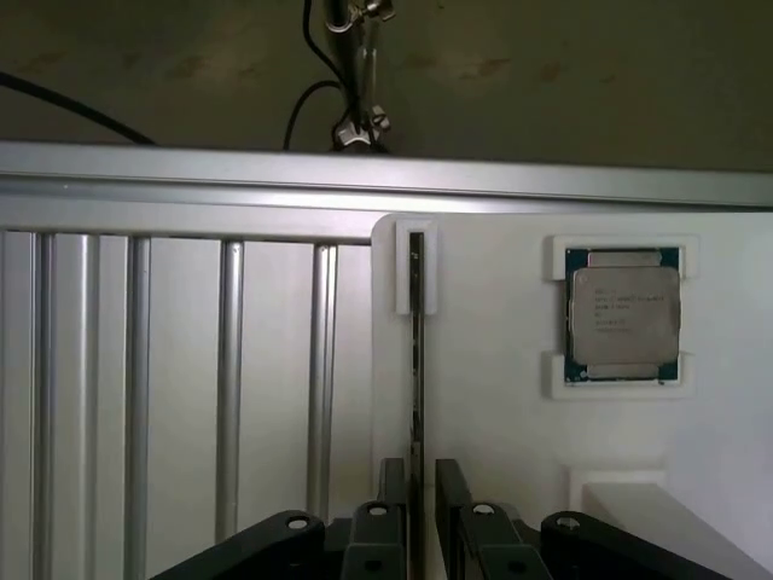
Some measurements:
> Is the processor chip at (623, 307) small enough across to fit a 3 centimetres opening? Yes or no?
No
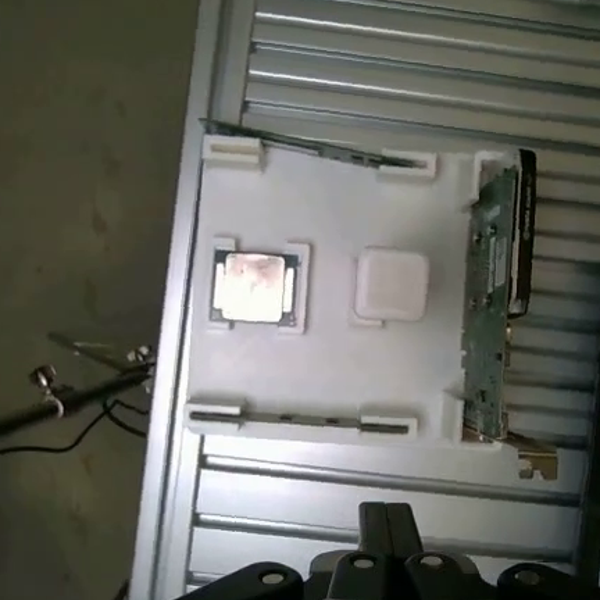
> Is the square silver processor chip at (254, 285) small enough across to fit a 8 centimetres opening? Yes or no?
Yes
